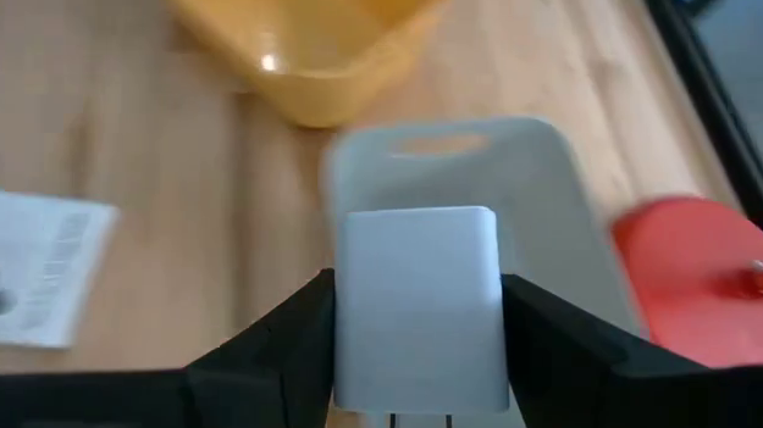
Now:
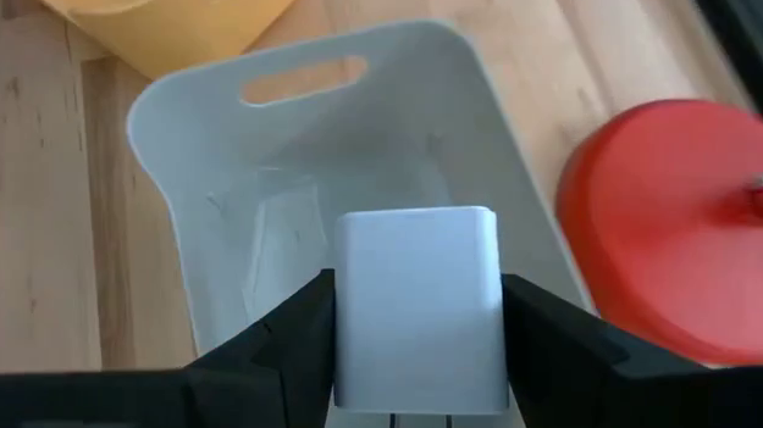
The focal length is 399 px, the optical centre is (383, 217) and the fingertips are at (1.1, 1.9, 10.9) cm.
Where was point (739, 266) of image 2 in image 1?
[738, 332]
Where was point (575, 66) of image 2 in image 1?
[611, 160]
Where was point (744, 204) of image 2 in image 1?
[741, 284]
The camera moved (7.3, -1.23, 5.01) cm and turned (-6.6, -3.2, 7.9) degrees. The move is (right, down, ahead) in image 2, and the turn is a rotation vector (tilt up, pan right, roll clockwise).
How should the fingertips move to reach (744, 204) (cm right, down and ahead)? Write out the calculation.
Same point in image 1: (741, 284)
Lens distortion: too large to triangulate
Depth ≈ 20.7 cm
Right of the camera ≈ 19.0 cm
Down from the camera ≈ -0.7 cm
From the fingertips = (right, down, depth) - fingertips = (19.0, -0.7, 20.7) - (1.1, 1.9, 10.9) = (17.9, -2.6, 9.8) cm
Is that point where the fingertips would close? no
